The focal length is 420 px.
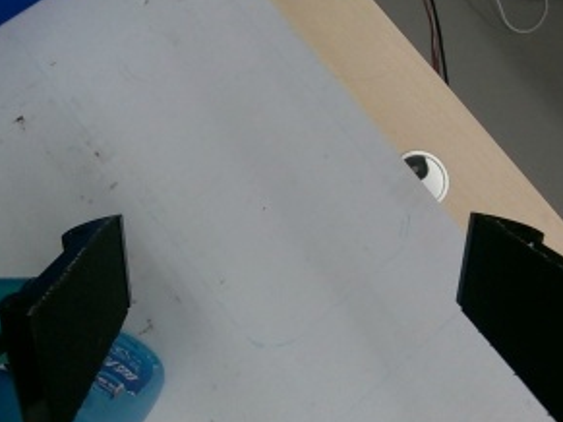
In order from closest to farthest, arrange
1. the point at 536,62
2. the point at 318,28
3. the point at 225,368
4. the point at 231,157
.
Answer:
the point at 225,368 < the point at 231,157 < the point at 318,28 < the point at 536,62

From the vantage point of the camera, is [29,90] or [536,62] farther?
[536,62]

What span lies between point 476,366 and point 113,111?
383mm

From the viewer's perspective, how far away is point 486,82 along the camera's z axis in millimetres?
1145

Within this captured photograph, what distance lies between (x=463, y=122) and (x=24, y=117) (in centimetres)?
40.8

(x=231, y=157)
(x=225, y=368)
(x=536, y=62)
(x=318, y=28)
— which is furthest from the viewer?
(x=536, y=62)

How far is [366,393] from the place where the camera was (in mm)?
354

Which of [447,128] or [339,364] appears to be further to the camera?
[447,128]

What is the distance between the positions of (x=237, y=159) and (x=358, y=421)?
0.24m

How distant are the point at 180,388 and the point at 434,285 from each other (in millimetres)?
230

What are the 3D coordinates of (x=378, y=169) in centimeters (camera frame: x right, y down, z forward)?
(8.5, -3.7, 38.1)

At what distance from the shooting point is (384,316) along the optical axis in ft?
1.19

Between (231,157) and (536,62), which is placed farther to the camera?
(536,62)

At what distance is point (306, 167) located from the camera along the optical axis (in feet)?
1.23

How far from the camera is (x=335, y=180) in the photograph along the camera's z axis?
14.77 inches

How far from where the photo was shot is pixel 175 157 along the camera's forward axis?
0.36 metres

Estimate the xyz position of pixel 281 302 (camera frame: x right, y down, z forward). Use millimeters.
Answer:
(-1, 77, 356)

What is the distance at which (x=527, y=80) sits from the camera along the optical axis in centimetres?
115.7

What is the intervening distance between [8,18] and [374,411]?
470 millimetres

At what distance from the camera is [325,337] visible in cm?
35.6

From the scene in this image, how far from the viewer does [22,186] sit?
0.34 metres

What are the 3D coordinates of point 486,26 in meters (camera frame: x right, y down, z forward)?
(0.548, -0.497, 1.167)

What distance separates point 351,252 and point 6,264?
0.29 metres
